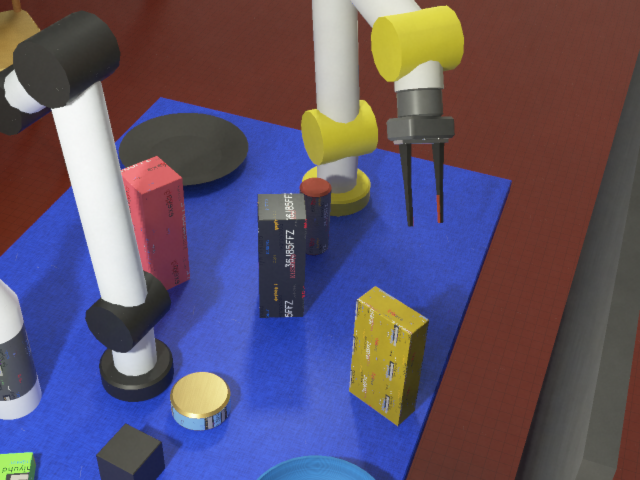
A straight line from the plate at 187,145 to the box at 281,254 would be 53 cm long.
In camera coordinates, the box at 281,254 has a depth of 136 cm.
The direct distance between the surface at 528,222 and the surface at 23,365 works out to 227 cm.
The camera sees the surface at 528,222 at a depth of 318 cm.
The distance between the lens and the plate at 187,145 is 180 cm.
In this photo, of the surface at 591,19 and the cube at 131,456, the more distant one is the surface at 591,19.
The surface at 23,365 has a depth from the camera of 123 cm.
